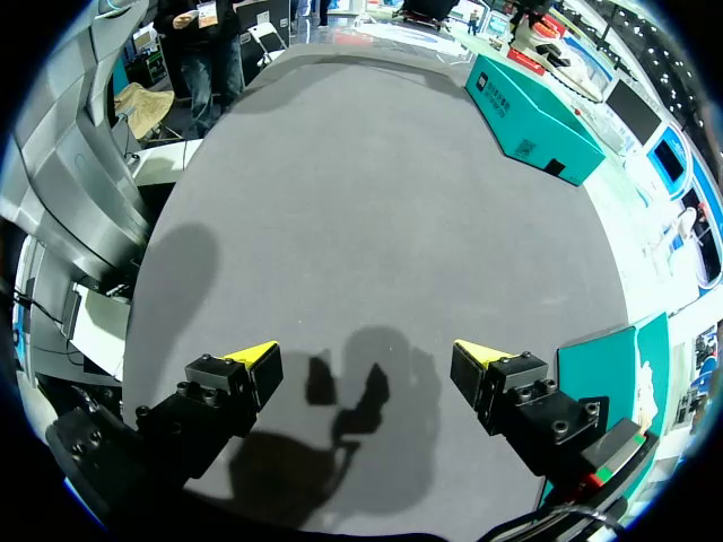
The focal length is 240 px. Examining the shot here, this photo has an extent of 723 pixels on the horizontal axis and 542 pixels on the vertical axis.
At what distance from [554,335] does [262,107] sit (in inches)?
26.53

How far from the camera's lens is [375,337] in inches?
9.63

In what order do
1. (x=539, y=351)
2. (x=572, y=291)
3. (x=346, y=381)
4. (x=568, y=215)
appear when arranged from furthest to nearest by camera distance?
(x=568, y=215)
(x=572, y=291)
(x=539, y=351)
(x=346, y=381)

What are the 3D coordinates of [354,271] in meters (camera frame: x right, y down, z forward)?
(-0.014, 0.013, 0.273)

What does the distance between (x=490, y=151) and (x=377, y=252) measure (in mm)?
356

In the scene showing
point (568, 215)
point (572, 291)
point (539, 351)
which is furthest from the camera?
point (568, 215)

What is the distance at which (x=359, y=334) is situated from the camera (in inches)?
9.60

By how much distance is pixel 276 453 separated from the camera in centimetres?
17.5

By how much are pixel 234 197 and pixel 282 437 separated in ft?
1.019

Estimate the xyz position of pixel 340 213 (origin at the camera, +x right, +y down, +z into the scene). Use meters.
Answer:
(-0.033, -0.059, 0.303)

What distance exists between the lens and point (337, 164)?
34.1cm

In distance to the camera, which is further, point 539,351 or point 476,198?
point 476,198

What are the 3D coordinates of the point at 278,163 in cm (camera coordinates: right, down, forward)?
(-13.5, -14.8, 33.0)

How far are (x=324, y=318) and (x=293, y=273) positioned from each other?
2.47 inches

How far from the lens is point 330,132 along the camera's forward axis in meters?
0.374

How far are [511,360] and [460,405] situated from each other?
0.669ft

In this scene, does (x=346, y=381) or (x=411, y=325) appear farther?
(x=411, y=325)

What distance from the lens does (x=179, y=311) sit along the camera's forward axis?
8.69 inches

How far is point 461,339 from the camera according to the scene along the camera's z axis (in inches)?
9.95

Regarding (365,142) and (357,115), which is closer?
(365,142)

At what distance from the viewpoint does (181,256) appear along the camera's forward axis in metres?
0.249

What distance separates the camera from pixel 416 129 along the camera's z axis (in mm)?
410

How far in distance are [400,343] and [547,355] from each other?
22.8cm
